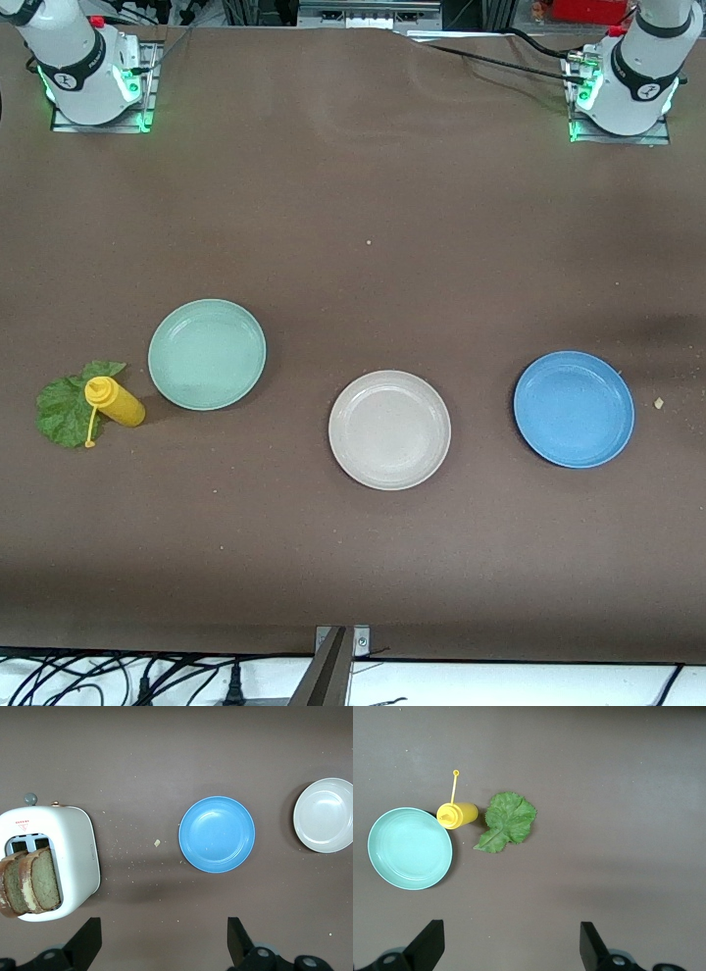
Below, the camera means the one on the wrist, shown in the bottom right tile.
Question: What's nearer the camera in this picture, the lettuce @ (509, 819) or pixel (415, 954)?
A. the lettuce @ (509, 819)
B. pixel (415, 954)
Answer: B

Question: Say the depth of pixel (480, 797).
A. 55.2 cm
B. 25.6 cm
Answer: A

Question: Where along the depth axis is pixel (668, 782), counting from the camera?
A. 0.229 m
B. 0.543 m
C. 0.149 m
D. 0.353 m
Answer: B

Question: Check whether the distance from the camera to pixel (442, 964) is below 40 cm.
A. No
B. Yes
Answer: A

